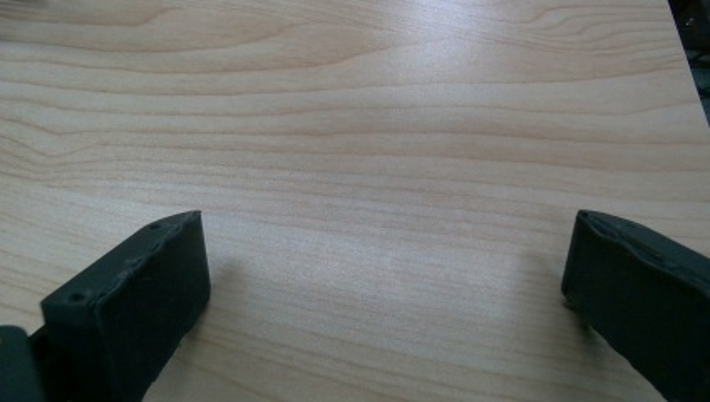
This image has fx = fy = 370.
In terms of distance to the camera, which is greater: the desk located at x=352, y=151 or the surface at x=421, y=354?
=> The desk located at x=352, y=151.
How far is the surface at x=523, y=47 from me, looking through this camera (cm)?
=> 13.7 cm.
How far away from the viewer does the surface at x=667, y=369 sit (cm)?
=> 6.1 cm.
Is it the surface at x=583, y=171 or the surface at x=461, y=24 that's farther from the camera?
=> The surface at x=461, y=24.
